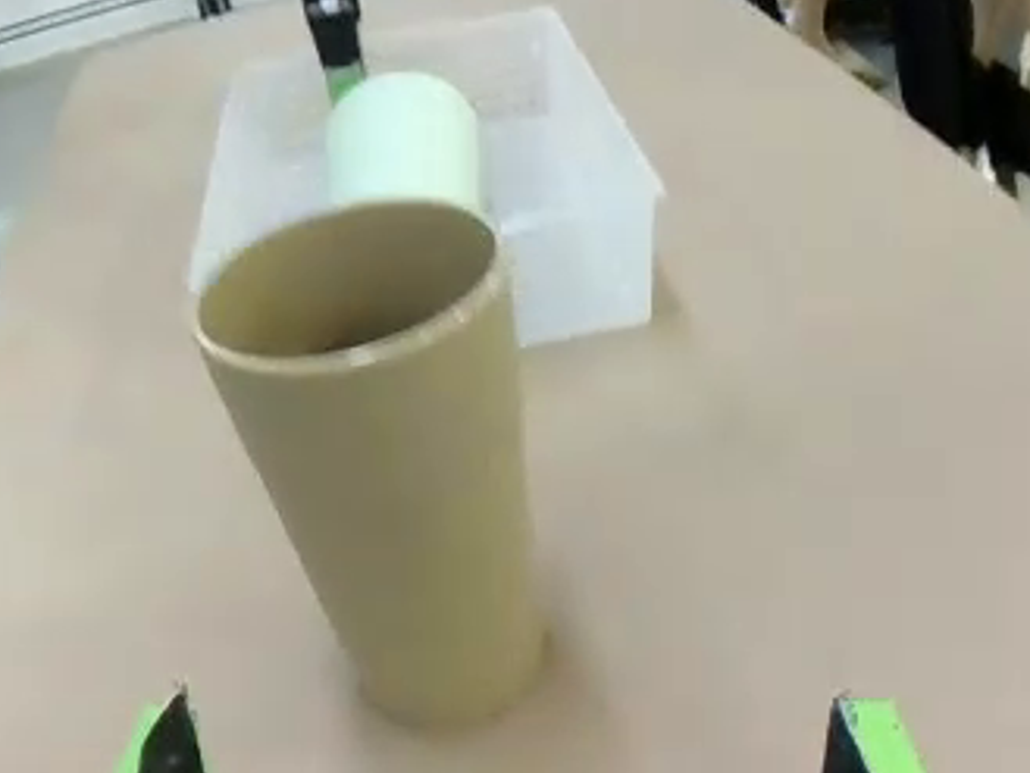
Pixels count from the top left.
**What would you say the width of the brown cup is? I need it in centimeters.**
7.2 cm.

